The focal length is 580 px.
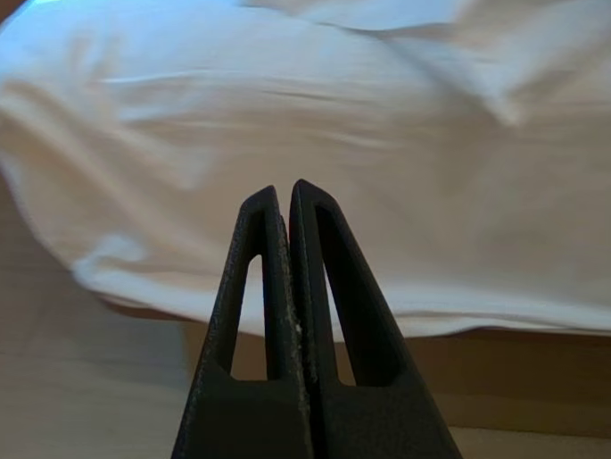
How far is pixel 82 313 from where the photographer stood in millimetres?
951

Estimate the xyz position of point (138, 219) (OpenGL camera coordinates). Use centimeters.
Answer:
(-16.4, 1.0, -55.0)

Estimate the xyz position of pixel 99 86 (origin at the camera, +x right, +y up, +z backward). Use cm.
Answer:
(-18.6, 12.9, -50.1)

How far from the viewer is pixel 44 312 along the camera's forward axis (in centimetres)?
95.3

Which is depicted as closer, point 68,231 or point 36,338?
point 68,231

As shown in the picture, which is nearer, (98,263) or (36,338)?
(98,263)

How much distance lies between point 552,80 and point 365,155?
0.495 ft

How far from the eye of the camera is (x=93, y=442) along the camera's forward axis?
80.2 centimetres

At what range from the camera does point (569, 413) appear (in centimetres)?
77.5

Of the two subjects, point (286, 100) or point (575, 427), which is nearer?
point (286, 100)

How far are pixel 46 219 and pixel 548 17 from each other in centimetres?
50.0

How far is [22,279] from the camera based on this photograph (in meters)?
1.00

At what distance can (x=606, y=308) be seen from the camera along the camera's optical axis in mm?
575

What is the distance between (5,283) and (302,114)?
76.3 centimetres

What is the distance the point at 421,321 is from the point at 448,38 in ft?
0.86

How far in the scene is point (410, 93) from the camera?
47.6cm

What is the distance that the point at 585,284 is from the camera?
0.56 m
